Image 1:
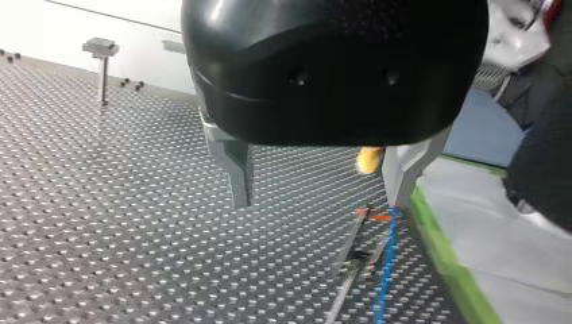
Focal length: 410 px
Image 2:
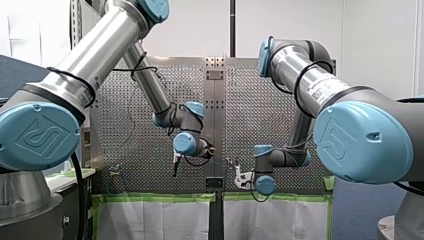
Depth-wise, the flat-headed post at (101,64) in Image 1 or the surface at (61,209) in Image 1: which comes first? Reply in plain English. The surface at (61,209) in Image 1 is nearer the lens.
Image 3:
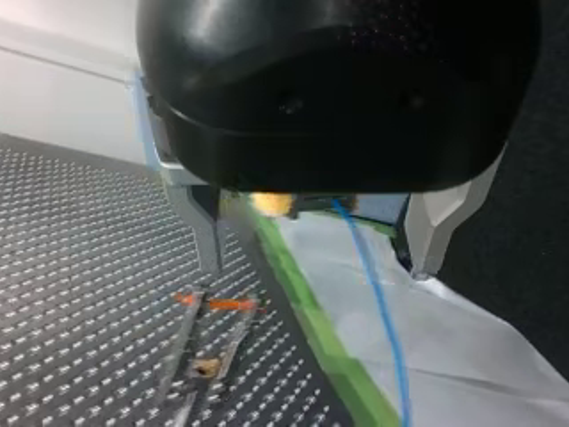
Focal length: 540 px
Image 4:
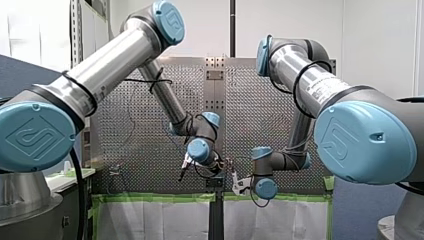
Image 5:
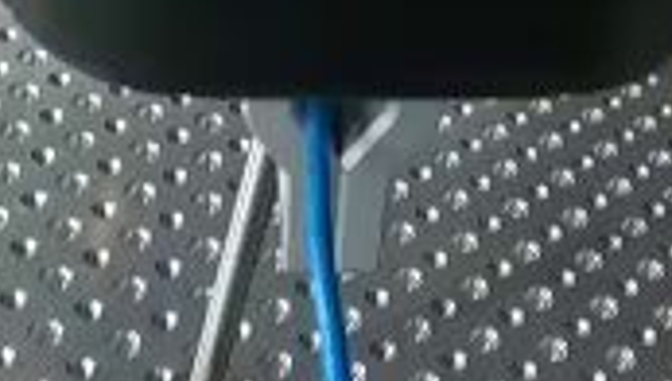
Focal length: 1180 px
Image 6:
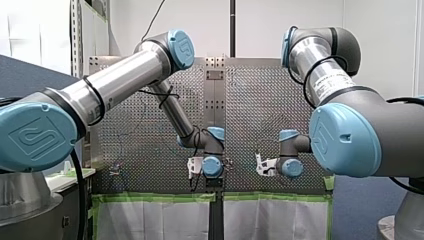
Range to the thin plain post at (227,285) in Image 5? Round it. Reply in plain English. Roughly 0.26 m from the viewpoint.
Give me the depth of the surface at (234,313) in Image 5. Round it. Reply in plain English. 0.26 m from the camera.
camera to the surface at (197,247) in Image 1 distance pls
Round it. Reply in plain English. It's 0.46 m away.
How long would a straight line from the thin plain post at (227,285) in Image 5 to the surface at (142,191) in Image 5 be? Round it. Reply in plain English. approx 0.10 m
